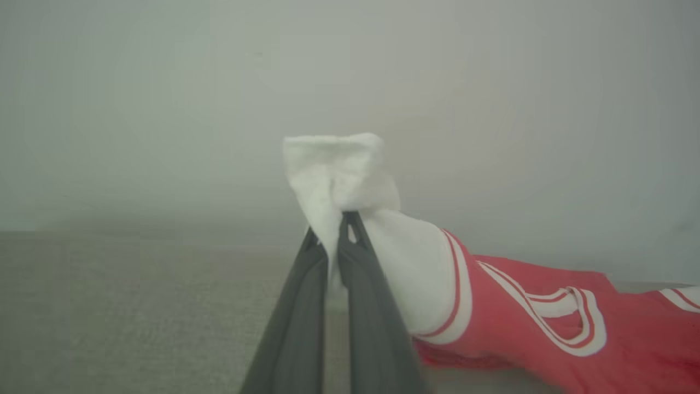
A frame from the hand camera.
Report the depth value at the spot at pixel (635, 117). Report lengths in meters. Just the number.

0.370

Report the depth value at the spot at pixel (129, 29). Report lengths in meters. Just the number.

0.296

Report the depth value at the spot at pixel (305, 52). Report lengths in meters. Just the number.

0.316

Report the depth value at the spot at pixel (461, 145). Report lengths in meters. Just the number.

0.382

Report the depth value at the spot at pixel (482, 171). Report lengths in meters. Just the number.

0.405

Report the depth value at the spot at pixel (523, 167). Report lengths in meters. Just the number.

0.405

